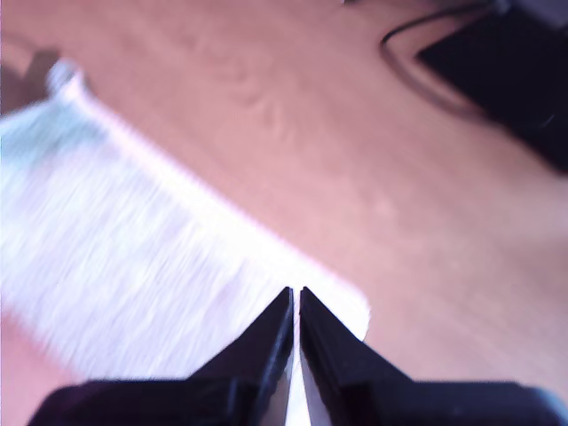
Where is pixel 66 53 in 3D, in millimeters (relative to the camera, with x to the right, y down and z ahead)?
(-195, -141, 351)

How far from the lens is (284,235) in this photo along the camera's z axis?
28.6 centimetres

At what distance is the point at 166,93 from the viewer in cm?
34.2

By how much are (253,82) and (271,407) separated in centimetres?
32.0

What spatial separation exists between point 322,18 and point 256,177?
216mm

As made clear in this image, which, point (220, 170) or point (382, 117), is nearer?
point (220, 170)

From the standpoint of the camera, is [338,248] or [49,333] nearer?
[49,333]

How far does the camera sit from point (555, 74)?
401mm

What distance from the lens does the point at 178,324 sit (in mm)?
246

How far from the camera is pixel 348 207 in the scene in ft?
1.00

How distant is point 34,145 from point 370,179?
256 mm

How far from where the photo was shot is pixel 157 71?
354 millimetres

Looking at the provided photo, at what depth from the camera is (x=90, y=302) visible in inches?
9.74

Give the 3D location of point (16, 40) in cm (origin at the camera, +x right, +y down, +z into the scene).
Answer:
(-24.1, -15.4, 35.3)

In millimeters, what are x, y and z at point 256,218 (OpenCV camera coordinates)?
(-24, 3, 290)

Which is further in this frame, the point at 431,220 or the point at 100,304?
the point at 431,220

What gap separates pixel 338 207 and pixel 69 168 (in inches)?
7.86

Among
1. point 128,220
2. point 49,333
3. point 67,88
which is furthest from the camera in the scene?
point 67,88

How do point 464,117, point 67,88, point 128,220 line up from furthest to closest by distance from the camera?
point 464,117, point 67,88, point 128,220

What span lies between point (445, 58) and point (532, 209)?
0.17 metres

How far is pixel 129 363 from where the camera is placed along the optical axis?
0.23m

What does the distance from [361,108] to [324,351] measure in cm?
30.3

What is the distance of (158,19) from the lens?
0.39 m
